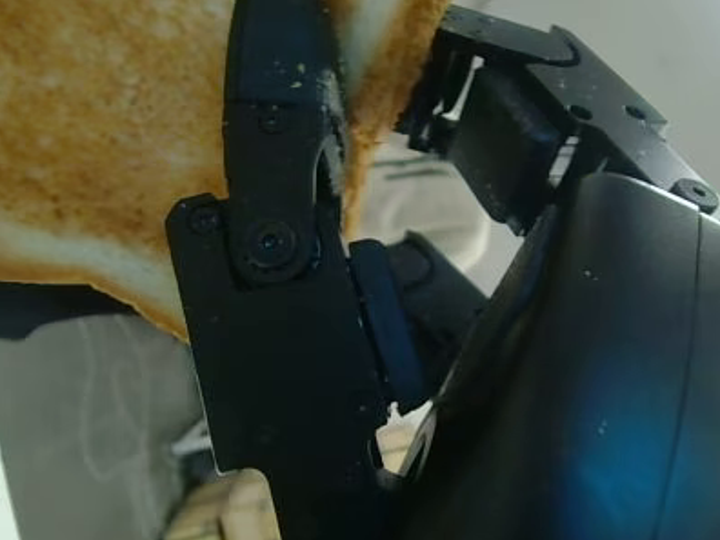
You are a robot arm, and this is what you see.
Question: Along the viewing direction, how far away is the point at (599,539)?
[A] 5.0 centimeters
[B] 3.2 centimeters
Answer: A

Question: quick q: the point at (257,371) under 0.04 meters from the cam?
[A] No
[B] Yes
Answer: A

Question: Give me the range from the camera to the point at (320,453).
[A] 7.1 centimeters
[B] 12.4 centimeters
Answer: A

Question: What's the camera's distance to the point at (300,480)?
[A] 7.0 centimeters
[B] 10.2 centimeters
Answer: A

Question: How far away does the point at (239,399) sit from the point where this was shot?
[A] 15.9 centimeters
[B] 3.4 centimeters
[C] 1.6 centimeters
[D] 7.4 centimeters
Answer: D

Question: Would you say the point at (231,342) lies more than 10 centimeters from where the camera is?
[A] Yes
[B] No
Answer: B

